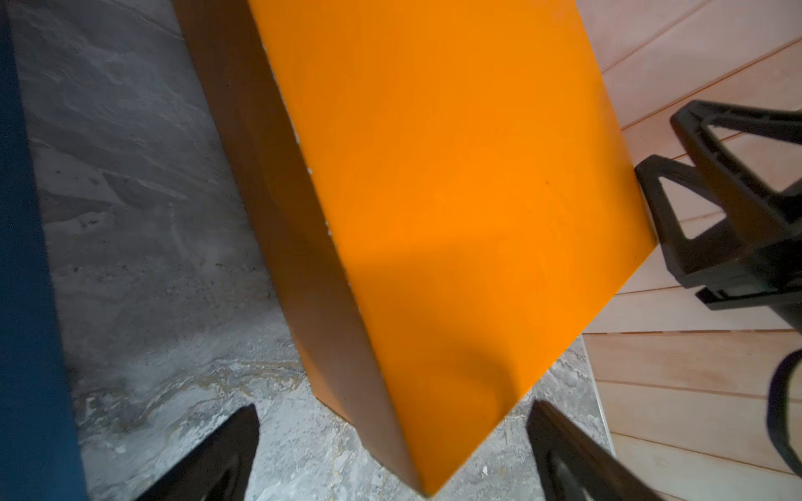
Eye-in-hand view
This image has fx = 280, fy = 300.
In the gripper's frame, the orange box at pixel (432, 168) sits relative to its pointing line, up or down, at seven centimetres up.
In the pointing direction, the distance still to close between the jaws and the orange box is four centimetres.
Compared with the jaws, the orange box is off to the right.
